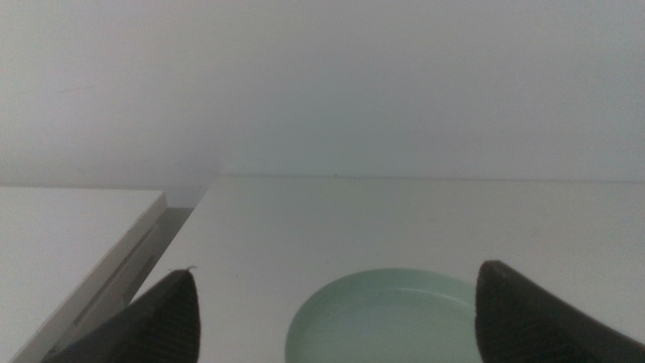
> Could you work out the full three-part move from my fingertips to the mint green bowl seen at (383, 318)?
(a) right: 5 centimetres / down: 17 centimetres / forward: 22 centimetres
(b) left: 5 centimetres / up: 17 centimetres / forward: 22 centimetres
(c) right: 5 centimetres / up: 17 centimetres / forward: 22 centimetres
(d) left: 5 centimetres / down: 17 centimetres / forward: 22 centimetres
(a)
